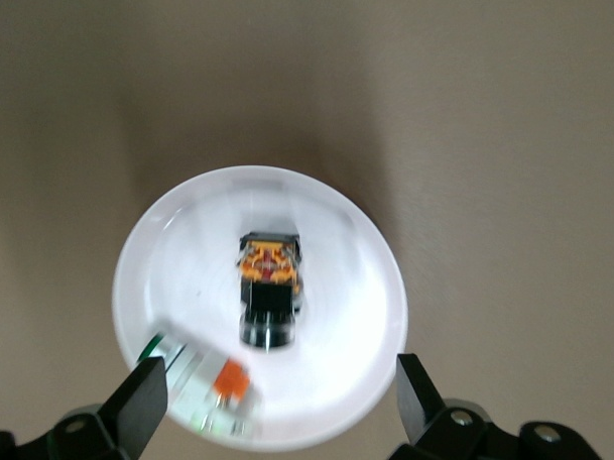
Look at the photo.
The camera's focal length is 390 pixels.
Moving straight along its axis, the tool tip reaches the level of the white plate located at (321, 383) after 88 millimeters.
With respect to the gripper tips, the lateral displacement of the white plate located at (321, 383) is 21 millimeters to the right.
Per the wrist feed, pointing the jaws at the white plate located at (321, 383) needs a move down.
